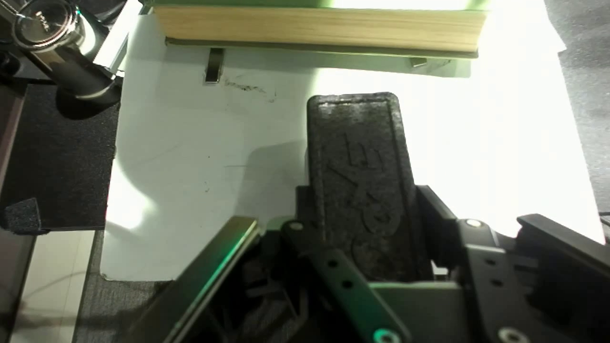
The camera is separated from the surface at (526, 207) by 0.198m.
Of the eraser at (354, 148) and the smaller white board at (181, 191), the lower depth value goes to the eraser.
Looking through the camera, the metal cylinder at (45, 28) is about 0.258m away.
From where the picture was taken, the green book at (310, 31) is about 0.223m away.
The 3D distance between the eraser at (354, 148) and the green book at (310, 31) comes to 0.101m.
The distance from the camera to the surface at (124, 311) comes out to 1.058m.
